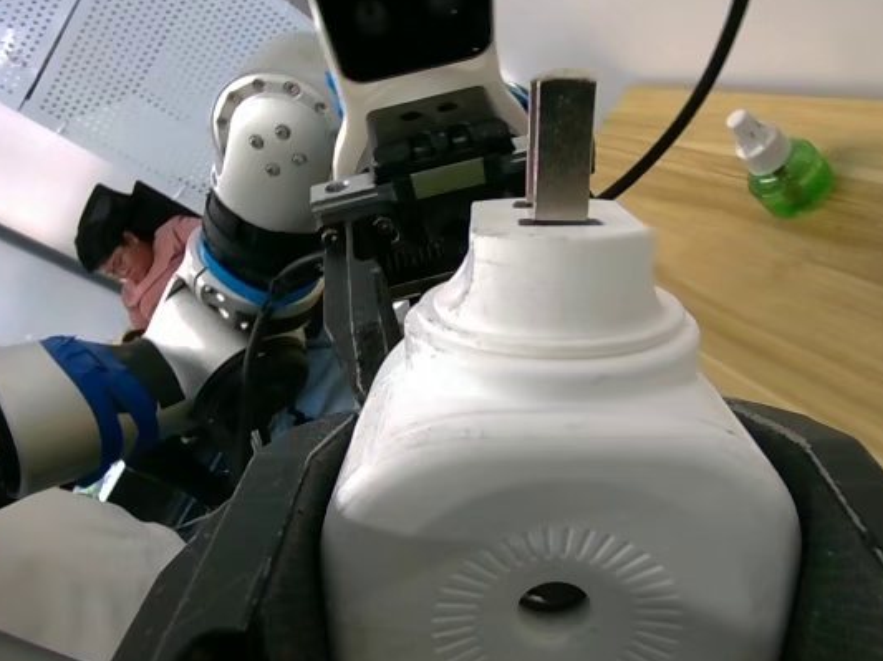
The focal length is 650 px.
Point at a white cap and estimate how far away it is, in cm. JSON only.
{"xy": [766, 148], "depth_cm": 40.3}
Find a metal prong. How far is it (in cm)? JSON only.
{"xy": [562, 95], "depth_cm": 7.3}
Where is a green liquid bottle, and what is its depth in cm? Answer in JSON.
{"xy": [791, 176], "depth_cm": 41.2}
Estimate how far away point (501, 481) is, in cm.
6.8
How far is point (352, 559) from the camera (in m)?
0.071
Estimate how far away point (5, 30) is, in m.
1.016
